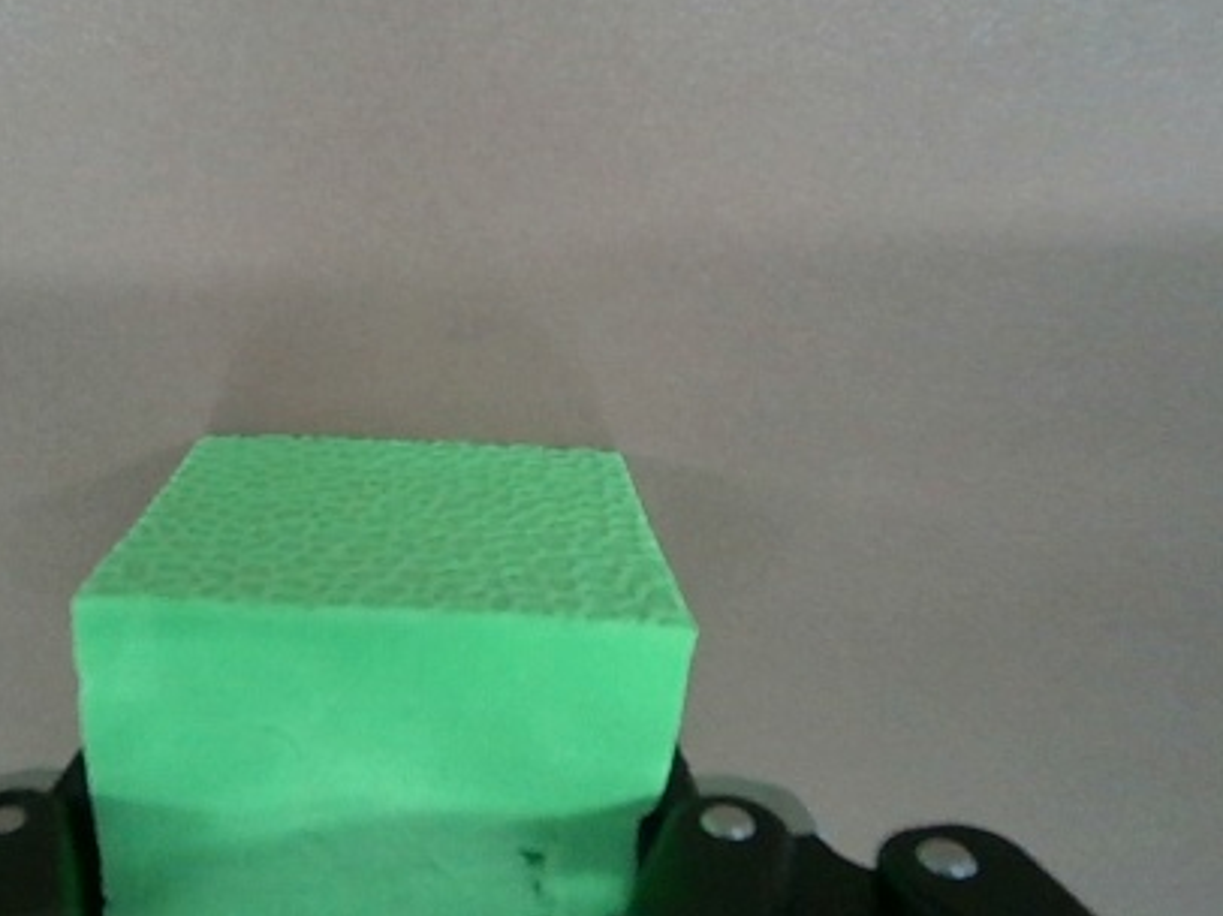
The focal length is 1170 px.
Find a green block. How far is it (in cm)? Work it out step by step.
Position in the image: (381, 670)
Opposite edges: (82, 730), (676, 730)
Size in the image = 676 - 82 = 594 px
Physical size ≈ 5.8 cm
Depth = focal length × physical size / size in the image = 1170 × 5.8 / 594 = 11.4 cm
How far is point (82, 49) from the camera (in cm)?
15.7
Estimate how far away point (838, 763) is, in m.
0.18
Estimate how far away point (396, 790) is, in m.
0.12
